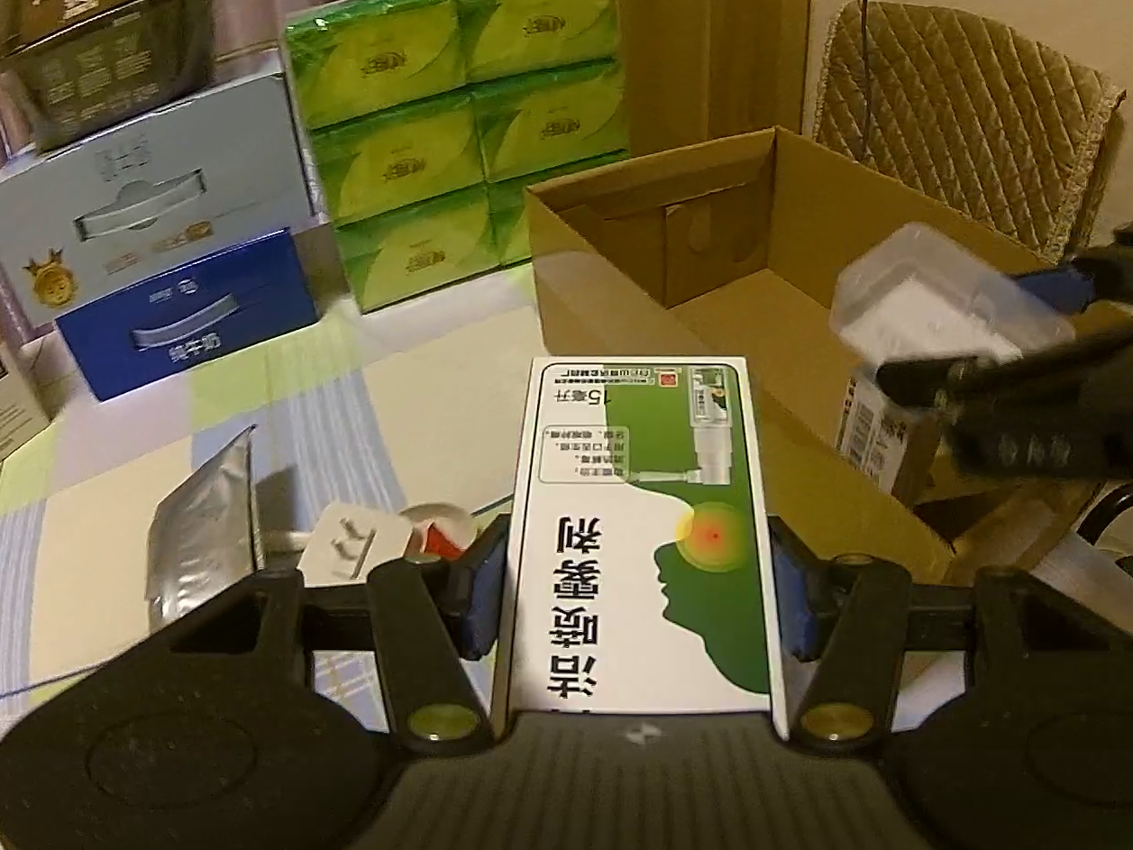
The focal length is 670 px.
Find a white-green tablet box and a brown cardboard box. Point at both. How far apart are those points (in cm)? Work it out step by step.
White-green tablet box: pixel (639, 602), depth ≈ 11.1 cm
Brown cardboard box: pixel (709, 248), depth ≈ 50.8 cm
Offset in the image plane ≈ 14.1 cm
Depth offset = 50.8 - 11.1 = 39.7 cm
Straight-line distance = √(offset in the image plane² + depth offset²) = √(14.1² + 39.7²) = 42.1 cm
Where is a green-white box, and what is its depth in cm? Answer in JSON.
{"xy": [379, 163], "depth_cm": 46.5}
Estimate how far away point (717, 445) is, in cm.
13.9
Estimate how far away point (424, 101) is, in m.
0.458
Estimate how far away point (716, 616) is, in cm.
10.8
